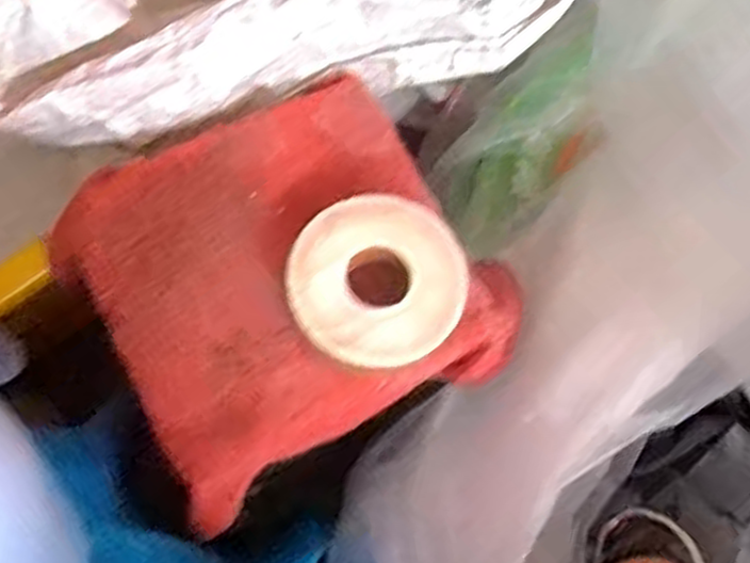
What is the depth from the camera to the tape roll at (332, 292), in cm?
46.0
